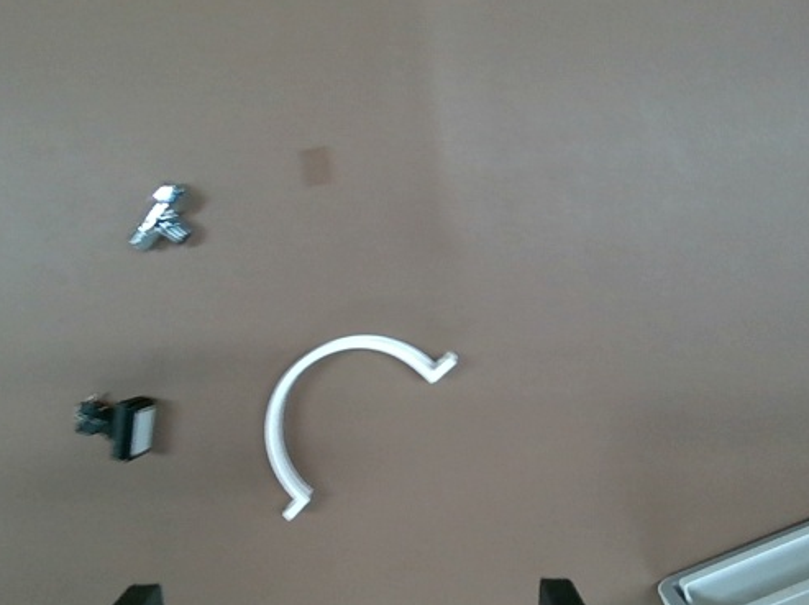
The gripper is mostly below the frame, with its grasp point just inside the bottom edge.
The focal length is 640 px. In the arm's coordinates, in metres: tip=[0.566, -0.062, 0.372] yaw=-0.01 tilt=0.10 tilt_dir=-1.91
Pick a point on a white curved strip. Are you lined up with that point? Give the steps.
White curved strip: pixel (409, 354)
Going straight down, the gripper lands at: (395, 349)
Offset right in the picture ≈ 0.011 m
Offset up in the picture ≈ -0.005 m
Picture right, in the arm's axes = (cos(yaw), sin(yaw)) = (cos(-0.01), sin(-0.01)) = (1.000, -0.010)
Picture up, in the arm's axes = (-sin(yaw), cos(yaw)) = (0.010, 1.000)
Move = offset right · picture right + offset up · picture up = 0.011 · (1.000, -0.010) + (-0.005) · (0.010, 1.000) = (0.011, -0.005) m
Target = tip + move = (0.566, -0.062) + (0.011, -0.005) = (0.577, -0.067) m
Distance to move = √(0.011² + (-0.005)²) = 0.012 m
Lined up (within 0.02 m)? 0.012 < 0.02, so yes
